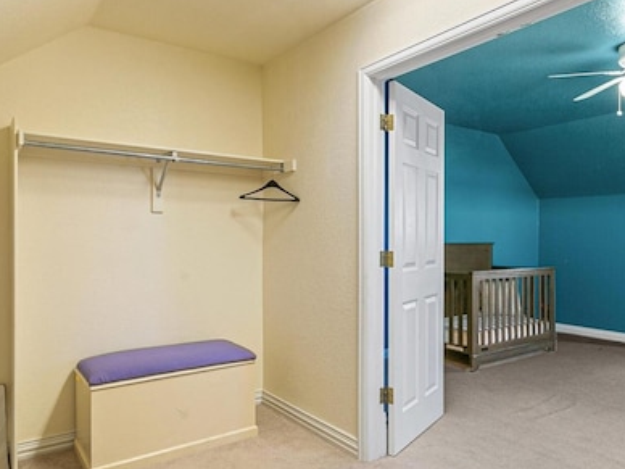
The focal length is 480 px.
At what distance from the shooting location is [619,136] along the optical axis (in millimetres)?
5119

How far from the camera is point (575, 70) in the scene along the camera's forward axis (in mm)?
3755

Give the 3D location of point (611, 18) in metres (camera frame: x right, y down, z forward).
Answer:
(1.75, -1.27, 2.84)

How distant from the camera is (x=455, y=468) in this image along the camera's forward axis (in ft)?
8.10

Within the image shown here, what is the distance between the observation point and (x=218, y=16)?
8.73 ft

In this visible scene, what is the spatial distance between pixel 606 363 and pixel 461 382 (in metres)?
1.67

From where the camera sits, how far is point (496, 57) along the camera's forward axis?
3481 mm

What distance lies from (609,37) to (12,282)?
3.81 metres

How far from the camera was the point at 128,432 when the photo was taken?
2.39 meters

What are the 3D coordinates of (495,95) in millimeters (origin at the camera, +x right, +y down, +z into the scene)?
(1684, -1279, 4447)

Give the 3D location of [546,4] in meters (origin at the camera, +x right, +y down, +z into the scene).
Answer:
(0.86, -0.85, 1.78)

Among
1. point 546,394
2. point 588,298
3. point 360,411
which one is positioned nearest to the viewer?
point 360,411

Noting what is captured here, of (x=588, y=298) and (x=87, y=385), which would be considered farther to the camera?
(x=588, y=298)

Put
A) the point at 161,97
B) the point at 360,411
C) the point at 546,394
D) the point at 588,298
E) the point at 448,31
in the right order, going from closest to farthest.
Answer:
the point at 448,31 → the point at 360,411 → the point at 161,97 → the point at 546,394 → the point at 588,298

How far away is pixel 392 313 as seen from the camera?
2585 mm

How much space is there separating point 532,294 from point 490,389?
1643 mm

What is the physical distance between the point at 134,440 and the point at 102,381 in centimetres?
37

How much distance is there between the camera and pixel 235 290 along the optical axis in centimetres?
329

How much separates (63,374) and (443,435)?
7.39 feet

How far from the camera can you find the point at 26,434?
2579mm

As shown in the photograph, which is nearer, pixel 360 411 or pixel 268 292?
pixel 360 411

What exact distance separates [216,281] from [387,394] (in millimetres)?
1347

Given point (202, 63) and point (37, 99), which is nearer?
point (37, 99)
